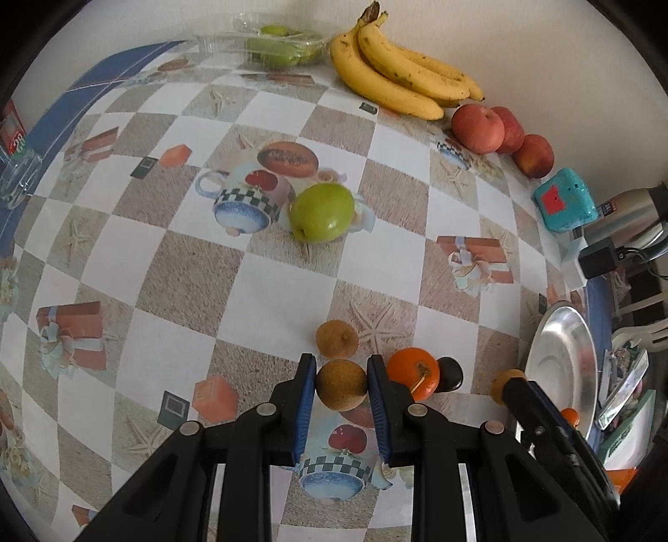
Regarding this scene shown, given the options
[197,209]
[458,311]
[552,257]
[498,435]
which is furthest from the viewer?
[552,257]

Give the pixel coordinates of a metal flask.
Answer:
(626, 217)

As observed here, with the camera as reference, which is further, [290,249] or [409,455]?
[290,249]

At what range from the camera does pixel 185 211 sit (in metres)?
0.161

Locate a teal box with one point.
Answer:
[565,202]

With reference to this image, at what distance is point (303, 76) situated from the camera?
23.5 centimetres

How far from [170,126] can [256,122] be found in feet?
0.295

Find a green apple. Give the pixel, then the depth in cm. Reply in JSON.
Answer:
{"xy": [321, 212], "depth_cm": 15.2}

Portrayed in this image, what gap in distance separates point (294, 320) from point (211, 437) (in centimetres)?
10.1

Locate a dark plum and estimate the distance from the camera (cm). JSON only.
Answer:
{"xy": [450, 373], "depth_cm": 15.9}

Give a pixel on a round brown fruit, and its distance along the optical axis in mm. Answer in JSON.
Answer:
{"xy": [340, 385], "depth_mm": 110}

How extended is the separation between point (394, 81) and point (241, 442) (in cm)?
34.8

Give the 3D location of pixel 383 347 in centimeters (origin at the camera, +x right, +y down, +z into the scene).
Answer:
(3.2, 3.7, 17.4)

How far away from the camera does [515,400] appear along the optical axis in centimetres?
11.0

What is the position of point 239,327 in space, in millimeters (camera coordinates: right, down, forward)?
(-62, 21, 153)

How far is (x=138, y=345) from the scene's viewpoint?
0.425 feet

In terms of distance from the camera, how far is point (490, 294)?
21.3 cm

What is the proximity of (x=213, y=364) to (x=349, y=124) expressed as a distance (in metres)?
0.245

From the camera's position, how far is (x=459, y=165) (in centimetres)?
24.9

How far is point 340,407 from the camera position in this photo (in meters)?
0.113

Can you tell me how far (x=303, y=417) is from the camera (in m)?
0.083

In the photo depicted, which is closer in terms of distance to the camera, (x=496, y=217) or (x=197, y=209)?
(x=197, y=209)
